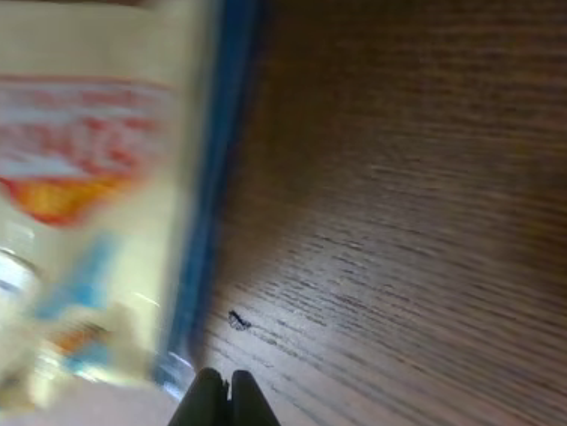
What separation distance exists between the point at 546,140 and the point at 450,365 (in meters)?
0.051

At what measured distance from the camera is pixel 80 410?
0.273m

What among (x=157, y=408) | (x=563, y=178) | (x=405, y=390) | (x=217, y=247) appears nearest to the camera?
(x=563, y=178)

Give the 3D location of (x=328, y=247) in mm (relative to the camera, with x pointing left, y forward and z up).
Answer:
(-11, 124, -9)

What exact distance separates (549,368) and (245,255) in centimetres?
7.8

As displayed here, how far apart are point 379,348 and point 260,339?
4.2cm

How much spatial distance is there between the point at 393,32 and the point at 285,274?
0.221 ft

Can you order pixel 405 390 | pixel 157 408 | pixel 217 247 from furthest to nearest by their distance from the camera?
pixel 157 408, pixel 217 247, pixel 405 390

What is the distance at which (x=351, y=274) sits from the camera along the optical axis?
12.1cm

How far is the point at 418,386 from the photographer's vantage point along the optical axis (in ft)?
0.384

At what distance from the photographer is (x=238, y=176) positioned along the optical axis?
13.8 cm

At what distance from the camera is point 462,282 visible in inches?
4.09

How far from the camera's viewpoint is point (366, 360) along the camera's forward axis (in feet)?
0.410

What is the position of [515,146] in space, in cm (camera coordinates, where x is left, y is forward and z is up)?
(-4.0, 9.1, 1.2)

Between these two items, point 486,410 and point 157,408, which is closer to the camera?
point 486,410

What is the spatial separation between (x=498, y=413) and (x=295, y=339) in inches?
2.10

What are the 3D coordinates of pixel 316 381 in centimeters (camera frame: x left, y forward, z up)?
(-0.9, 13.9, -4.7)

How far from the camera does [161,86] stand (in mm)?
122

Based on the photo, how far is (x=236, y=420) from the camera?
7.1 cm

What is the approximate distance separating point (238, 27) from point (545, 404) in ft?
0.347

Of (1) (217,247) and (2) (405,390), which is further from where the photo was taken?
(1) (217,247)

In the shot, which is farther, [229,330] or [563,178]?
[229,330]

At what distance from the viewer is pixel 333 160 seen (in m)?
0.116
